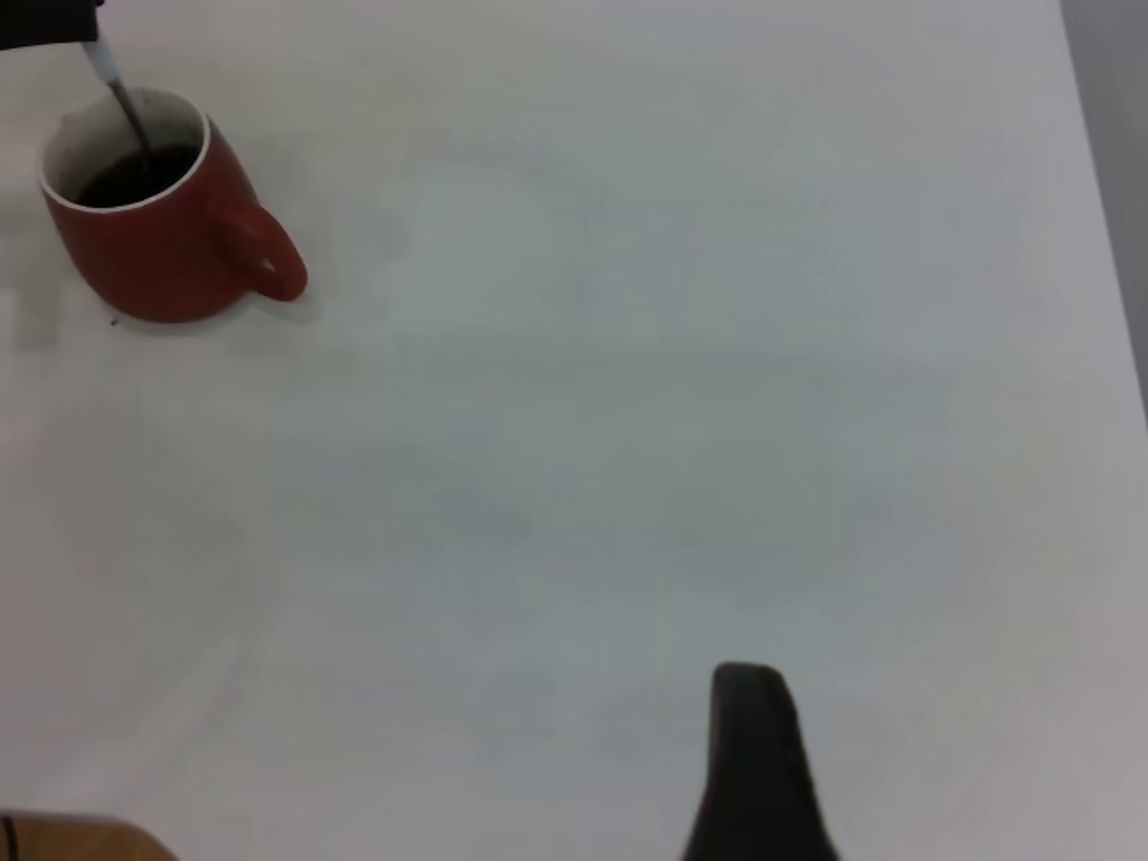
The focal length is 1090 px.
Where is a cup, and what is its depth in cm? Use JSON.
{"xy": [153, 225], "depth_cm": 51.1}
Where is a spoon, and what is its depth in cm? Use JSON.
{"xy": [122, 108], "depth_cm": 55.0}
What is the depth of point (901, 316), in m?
0.578
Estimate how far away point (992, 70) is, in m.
0.665
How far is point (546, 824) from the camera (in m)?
0.455
